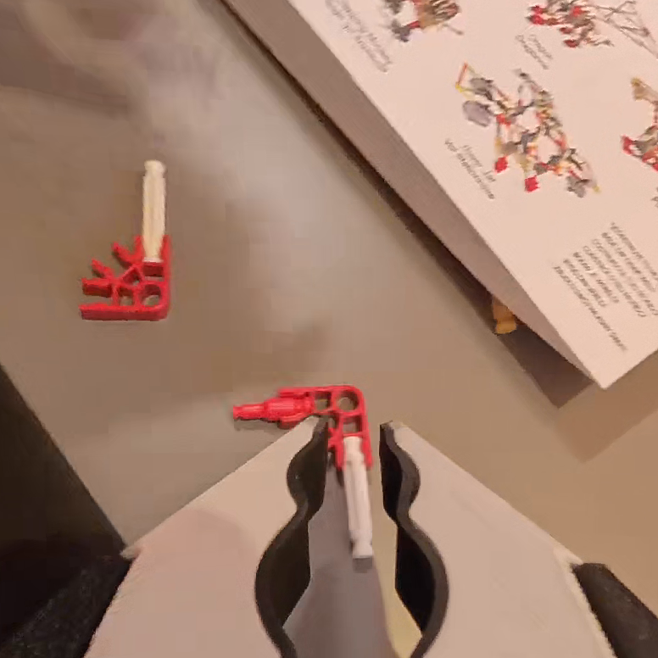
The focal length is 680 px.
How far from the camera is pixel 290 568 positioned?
0.316 feet

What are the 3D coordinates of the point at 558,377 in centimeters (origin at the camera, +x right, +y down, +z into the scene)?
(6.9, 1.7, 20.5)

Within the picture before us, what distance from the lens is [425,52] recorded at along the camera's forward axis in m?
0.223

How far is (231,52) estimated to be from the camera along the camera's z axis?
9.79 inches

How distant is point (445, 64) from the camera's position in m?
0.222

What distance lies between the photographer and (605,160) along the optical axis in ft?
0.698

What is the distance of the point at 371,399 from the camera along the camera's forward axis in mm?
197

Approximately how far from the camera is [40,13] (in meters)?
0.249

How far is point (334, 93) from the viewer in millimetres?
236

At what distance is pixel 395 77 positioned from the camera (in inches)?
8.54
